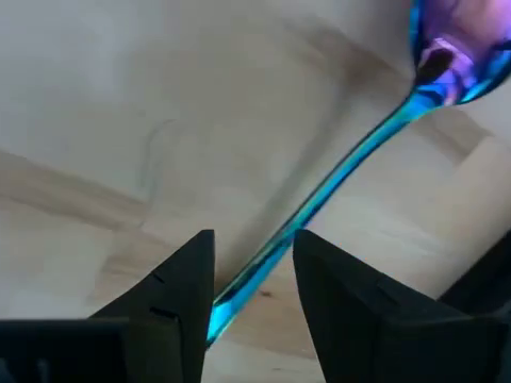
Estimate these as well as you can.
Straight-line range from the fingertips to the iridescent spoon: nine centimetres.
